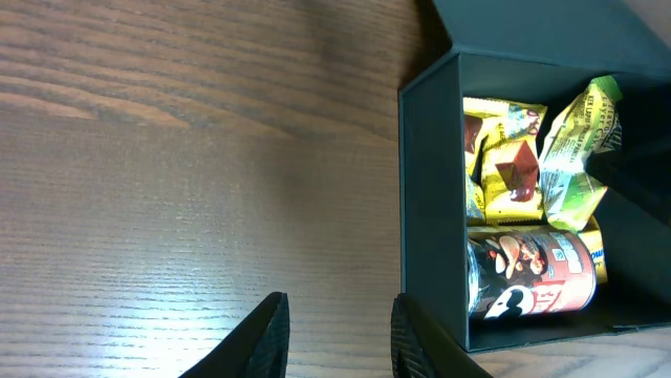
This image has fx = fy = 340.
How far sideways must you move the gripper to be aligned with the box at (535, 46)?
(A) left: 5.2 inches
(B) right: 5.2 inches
(B) right: 5.2 inches
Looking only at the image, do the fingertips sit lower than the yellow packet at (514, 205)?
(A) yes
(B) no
(A) yes
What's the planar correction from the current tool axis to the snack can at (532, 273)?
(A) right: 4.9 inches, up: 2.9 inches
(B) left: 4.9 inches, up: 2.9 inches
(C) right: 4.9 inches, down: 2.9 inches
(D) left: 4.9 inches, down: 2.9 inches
(C) right: 4.9 inches, down: 2.9 inches
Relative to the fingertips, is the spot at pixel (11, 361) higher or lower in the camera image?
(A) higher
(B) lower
(B) lower
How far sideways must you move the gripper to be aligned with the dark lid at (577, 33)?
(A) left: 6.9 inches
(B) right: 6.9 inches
(B) right: 6.9 inches
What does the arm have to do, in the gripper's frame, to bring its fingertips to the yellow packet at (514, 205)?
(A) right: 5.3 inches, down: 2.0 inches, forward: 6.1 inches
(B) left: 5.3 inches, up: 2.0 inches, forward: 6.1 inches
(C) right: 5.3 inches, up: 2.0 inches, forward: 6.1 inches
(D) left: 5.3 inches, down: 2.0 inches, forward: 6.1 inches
(A) right: 5.3 inches, down: 2.0 inches, forward: 6.1 inches
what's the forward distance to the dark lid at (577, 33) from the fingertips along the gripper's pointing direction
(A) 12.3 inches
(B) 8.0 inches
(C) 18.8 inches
(B) 8.0 inches
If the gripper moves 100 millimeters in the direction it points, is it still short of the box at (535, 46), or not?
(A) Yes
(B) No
(A) Yes
